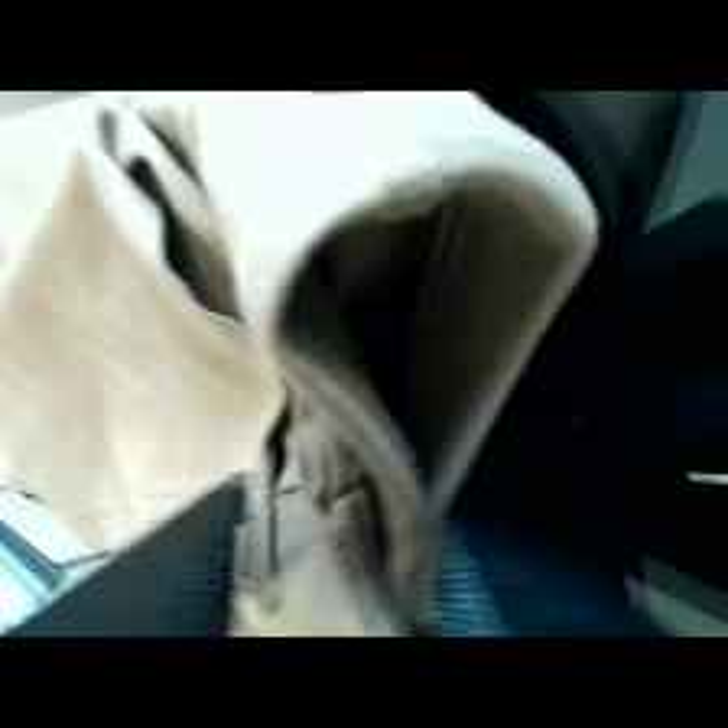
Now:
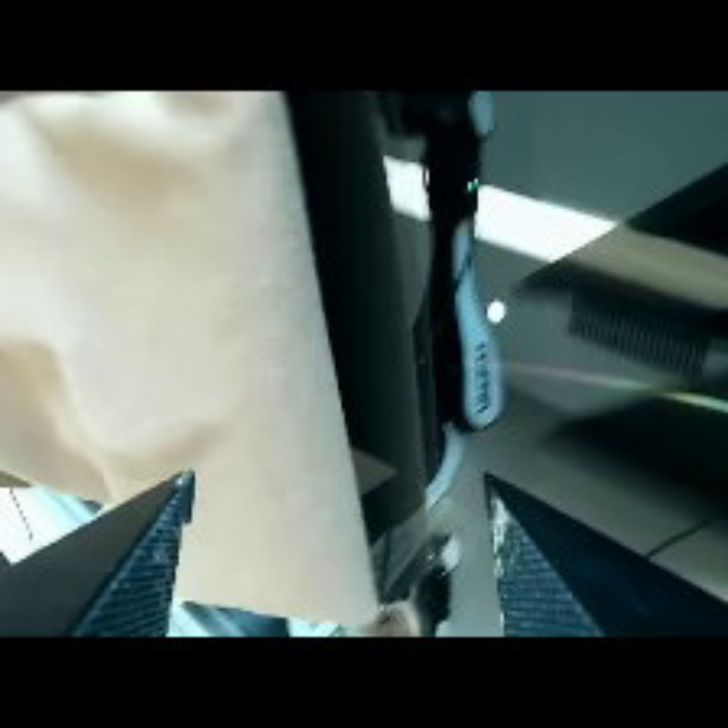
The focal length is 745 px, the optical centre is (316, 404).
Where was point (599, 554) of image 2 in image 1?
on the gripper
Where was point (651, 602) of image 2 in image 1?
on the gripper
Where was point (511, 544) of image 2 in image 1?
on the gripper
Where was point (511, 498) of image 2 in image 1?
on the gripper
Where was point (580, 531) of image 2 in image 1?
on the gripper
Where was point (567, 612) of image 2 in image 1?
on the gripper
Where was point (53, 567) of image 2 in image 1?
on the gripper
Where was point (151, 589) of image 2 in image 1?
on the gripper
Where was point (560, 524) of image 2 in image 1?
on the gripper
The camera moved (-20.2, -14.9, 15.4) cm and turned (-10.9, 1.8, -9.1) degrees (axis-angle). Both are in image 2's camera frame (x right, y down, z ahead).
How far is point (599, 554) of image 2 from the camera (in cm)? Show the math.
In image 1: it moves with the camera, so can't triangulate
Estimated depth ~ 12.4 cm
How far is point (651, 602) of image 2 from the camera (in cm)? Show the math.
In image 1: it moves with the camera, so can't triangulate
Estimated depth ~ 10.8 cm
